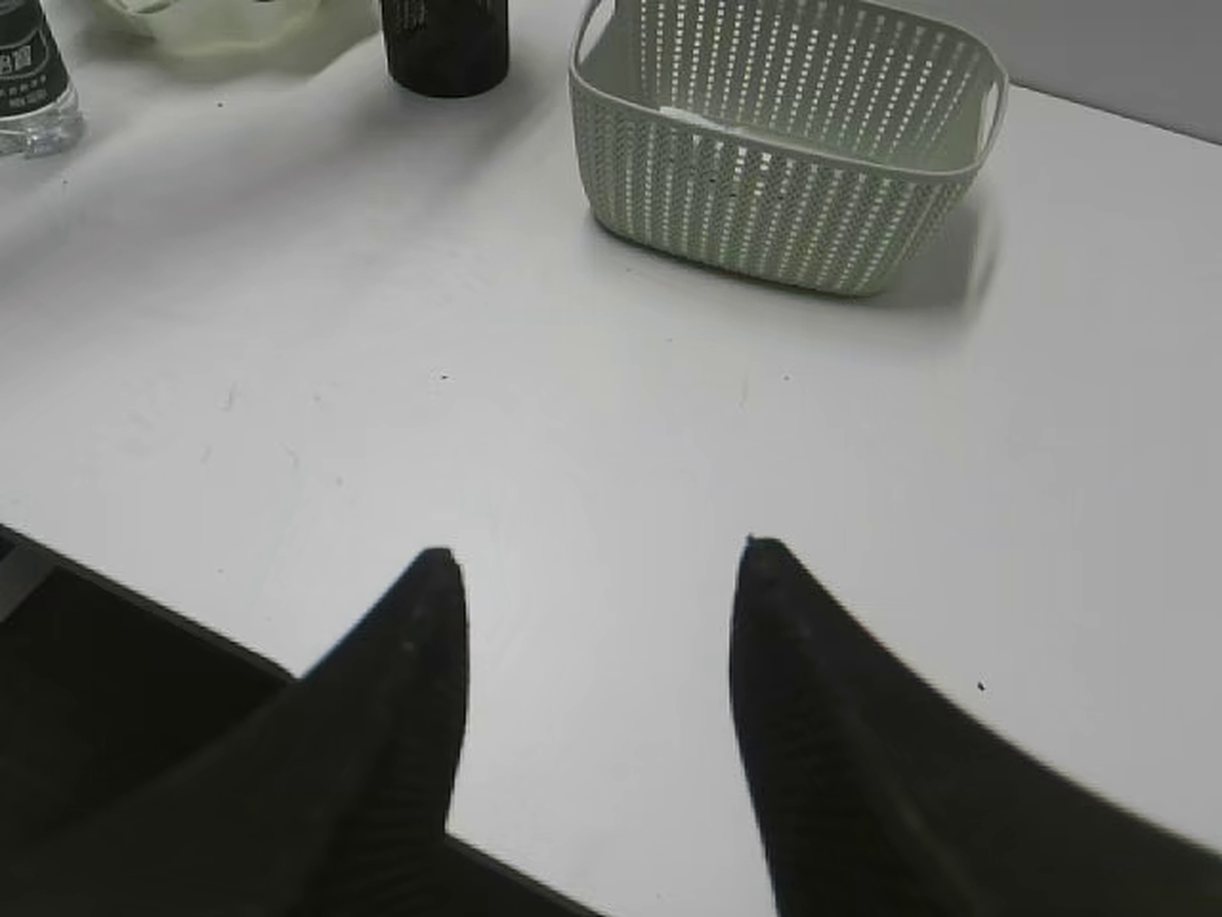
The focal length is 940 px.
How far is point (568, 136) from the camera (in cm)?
56.5
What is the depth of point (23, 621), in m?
1.15
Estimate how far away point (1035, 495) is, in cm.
42.1
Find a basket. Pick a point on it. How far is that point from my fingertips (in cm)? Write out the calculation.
Where the fingertips would meet: at (606, 620), depth ≈ 12.1 cm
Basket: at (802, 174), depth ≈ 42.6 cm
Forward = object depth − fingertip depth = 42.6 − 12.1 = 30.5 cm
Right of the fingertips ≈ 8.6 cm
Down from the fingertips ≈ -13.8 cm
Distance = √(forward² + right² + down²) = √(30.5² + 8.6² + (-13.8)²) = 34.6 cm
